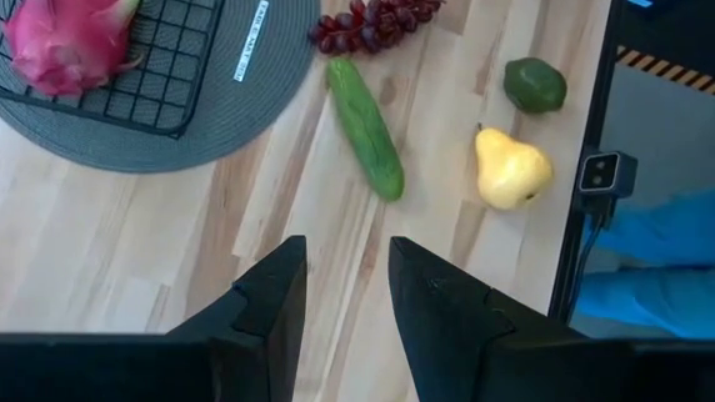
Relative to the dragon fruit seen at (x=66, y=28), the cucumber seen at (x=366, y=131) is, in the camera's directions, 25.3 centimeters to the right, 7.3 centimeters down and 8.4 centimeters forward.
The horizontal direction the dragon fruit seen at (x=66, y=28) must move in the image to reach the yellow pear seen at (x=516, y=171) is right.
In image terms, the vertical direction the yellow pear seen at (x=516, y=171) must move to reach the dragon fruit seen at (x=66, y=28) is up.
